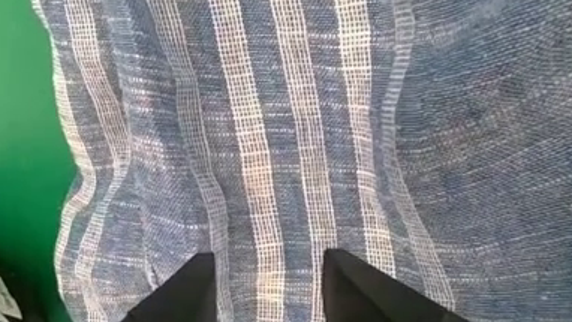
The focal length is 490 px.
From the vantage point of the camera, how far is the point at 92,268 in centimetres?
15.6

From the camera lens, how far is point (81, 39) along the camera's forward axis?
0.142 meters

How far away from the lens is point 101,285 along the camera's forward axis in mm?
157

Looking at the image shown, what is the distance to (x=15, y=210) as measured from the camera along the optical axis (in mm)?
181

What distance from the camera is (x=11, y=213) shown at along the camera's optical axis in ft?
0.595

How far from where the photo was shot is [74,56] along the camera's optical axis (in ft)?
0.476

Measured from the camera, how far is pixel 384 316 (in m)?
0.076

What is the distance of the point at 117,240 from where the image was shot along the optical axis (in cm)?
15.5

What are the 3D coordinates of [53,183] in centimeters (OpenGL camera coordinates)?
(-9.0, -0.8, -17.7)

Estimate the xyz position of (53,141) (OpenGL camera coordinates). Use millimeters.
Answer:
(-87, 7, -171)

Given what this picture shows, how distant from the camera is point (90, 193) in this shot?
0.159 meters
